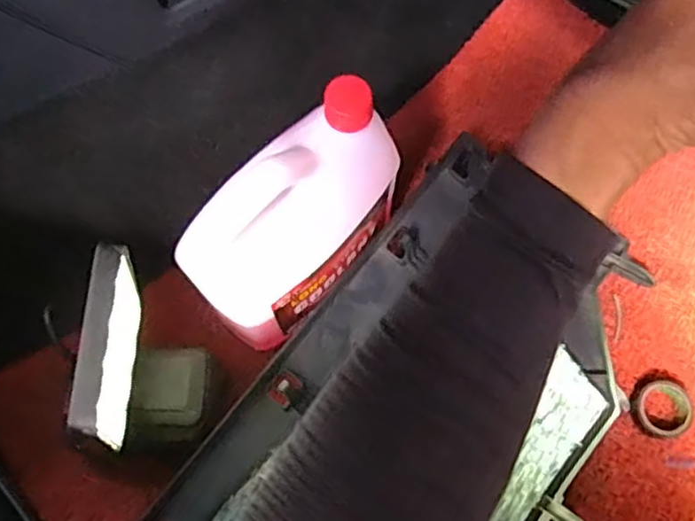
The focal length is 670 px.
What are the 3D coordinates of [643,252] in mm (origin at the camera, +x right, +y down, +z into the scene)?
(255, -7, 579)

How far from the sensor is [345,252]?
0.52m

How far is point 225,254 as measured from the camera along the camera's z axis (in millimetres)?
435

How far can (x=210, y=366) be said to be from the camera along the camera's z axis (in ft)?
1.61

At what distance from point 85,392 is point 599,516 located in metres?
0.40

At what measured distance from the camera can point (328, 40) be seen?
0.58m

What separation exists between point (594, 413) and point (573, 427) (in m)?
0.02

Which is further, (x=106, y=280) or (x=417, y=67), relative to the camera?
(x=417, y=67)

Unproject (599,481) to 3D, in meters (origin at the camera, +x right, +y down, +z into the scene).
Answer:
(0.199, 0.174, 0.529)

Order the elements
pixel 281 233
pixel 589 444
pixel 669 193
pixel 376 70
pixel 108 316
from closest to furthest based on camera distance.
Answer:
pixel 108 316 → pixel 281 233 → pixel 589 444 → pixel 669 193 → pixel 376 70

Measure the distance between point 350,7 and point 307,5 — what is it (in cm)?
5.1

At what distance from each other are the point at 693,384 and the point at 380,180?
314mm

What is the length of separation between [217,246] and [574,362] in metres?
0.29

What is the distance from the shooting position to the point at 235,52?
51.5cm

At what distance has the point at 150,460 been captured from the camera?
46.2 centimetres

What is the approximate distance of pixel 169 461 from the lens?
468 millimetres

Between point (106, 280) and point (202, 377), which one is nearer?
point (106, 280)

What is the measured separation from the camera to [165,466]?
46.6 centimetres

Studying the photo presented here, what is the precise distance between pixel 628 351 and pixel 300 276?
0.974ft

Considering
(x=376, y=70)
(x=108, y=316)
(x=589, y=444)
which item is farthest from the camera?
(x=376, y=70)

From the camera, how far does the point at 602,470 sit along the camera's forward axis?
1.743 ft

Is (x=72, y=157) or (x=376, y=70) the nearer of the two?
(x=72, y=157)

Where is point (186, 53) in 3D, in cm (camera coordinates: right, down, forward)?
(-11.6, -14.9, 48.6)
